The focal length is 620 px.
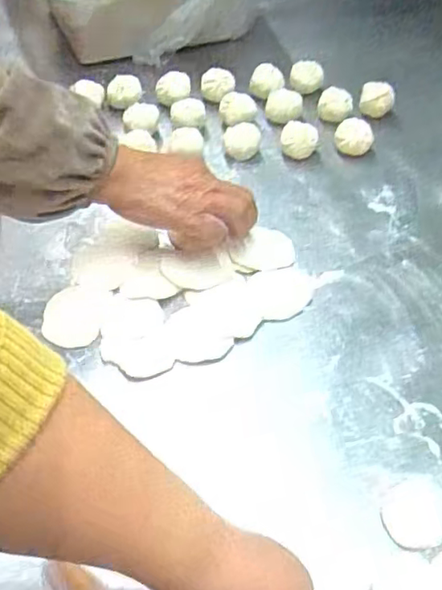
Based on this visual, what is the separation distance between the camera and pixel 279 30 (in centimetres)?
87.7

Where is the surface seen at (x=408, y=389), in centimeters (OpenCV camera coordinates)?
(15.2, 7.6, 49.4)

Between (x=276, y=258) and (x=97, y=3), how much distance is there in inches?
14.87

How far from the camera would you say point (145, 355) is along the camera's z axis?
0.509 m

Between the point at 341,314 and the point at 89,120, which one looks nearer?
the point at 89,120

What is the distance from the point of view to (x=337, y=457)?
460mm

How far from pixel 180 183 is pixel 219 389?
0.172 metres

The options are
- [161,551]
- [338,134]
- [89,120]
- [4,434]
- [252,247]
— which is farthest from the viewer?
[338,134]

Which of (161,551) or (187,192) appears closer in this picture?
(161,551)

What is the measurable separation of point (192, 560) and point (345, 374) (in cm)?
24.4

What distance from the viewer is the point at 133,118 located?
2.205ft

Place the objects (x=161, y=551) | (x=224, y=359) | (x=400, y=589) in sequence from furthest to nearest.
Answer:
(x=224, y=359)
(x=400, y=589)
(x=161, y=551)

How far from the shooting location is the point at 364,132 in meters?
0.659

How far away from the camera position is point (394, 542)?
42.2 cm

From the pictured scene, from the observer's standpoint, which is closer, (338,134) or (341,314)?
(341,314)

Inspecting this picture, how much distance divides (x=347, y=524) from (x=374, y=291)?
0.213m

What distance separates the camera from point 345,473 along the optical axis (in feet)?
1.489

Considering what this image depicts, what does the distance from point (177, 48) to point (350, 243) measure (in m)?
0.360

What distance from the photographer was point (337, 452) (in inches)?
18.21

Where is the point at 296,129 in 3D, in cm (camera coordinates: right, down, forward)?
(8.2, -17.8, 66.0)

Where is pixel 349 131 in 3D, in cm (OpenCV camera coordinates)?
(13.8, -17.5, 65.8)

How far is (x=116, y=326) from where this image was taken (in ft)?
1.726

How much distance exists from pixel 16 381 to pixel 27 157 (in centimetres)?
22.7
